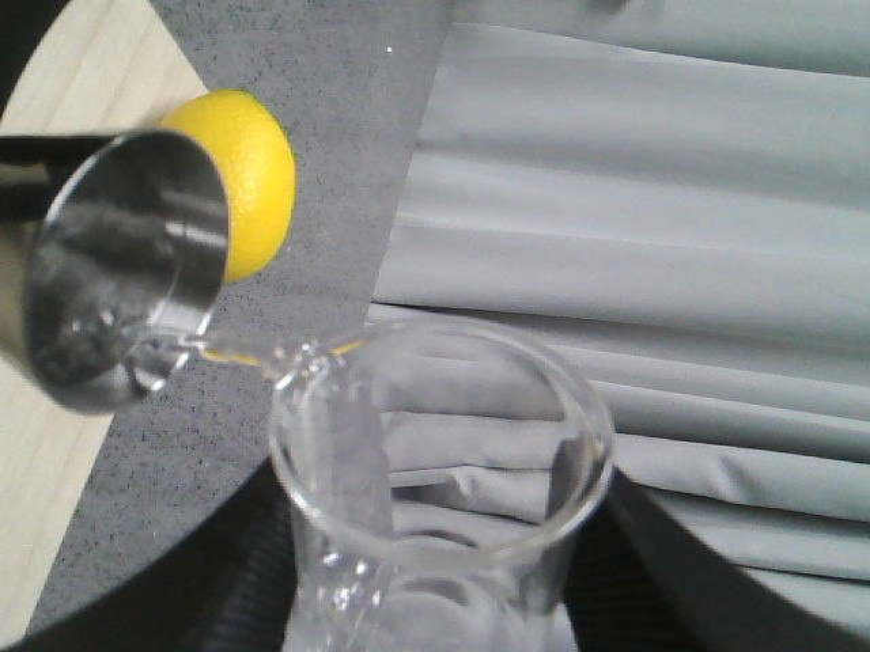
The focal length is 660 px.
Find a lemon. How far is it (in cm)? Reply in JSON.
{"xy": [227, 121], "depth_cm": 27.4}
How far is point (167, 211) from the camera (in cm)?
11.6
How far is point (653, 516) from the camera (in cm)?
8.7
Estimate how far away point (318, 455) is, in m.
0.111
